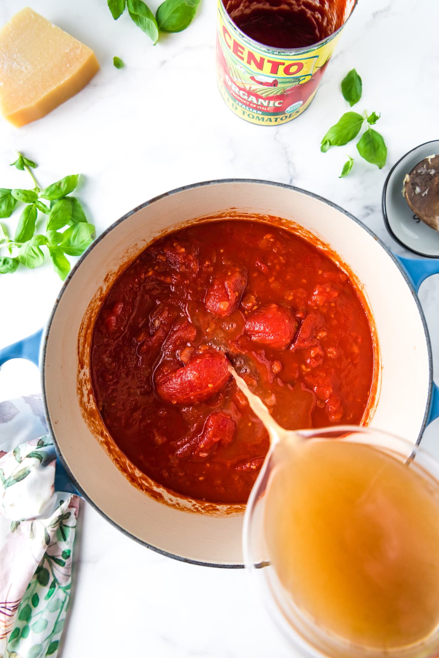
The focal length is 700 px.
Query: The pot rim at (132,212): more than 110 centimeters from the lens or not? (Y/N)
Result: N
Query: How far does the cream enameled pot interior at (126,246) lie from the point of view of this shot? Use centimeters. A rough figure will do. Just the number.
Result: 58
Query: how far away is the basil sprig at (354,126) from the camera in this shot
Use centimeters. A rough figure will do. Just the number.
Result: 61
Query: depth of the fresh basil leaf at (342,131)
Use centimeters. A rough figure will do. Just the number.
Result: 60
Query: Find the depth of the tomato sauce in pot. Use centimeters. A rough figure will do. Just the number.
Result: 59
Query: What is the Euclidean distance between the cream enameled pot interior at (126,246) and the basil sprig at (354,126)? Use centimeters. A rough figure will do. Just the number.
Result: 22
